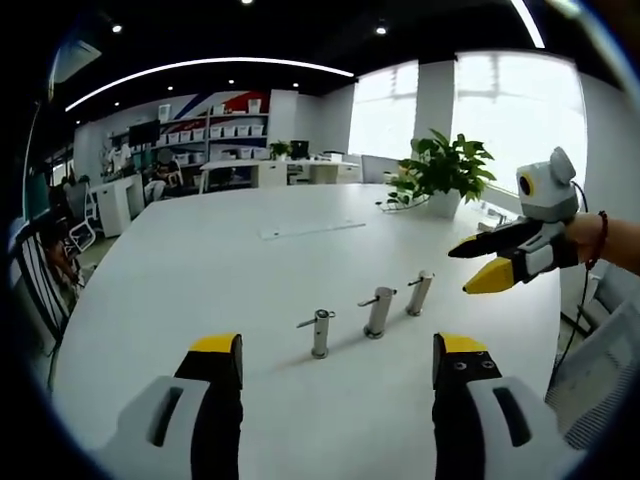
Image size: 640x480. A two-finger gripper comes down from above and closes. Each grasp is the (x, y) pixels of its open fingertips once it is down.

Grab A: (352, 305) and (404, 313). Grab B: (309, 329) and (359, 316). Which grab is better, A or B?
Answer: A

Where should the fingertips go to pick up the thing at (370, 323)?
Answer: [[353, 303], [397, 329]]

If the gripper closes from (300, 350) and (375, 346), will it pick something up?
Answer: No

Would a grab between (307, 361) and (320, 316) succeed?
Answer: Yes

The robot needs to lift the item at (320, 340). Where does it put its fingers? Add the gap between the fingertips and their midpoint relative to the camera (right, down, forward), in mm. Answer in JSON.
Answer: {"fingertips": [[303, 319], [335, 355]], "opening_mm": 56, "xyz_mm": [-14, 90, 192]}

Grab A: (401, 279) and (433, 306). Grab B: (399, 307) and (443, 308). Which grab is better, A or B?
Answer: A

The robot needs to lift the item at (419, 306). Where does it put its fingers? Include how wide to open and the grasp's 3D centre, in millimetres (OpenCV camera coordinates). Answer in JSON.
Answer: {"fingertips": [[400, 299], [433, 287]], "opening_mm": 67, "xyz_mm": [115, 67, 265]}

